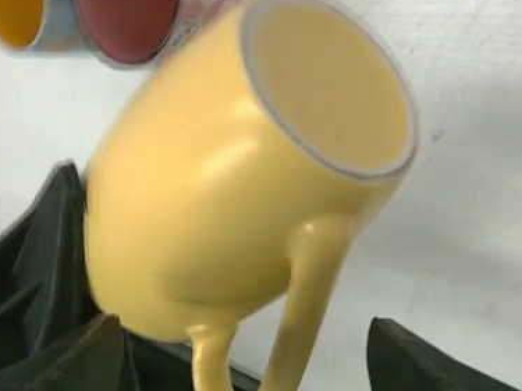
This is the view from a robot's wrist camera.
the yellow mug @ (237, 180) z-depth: 13.4 centimeters.
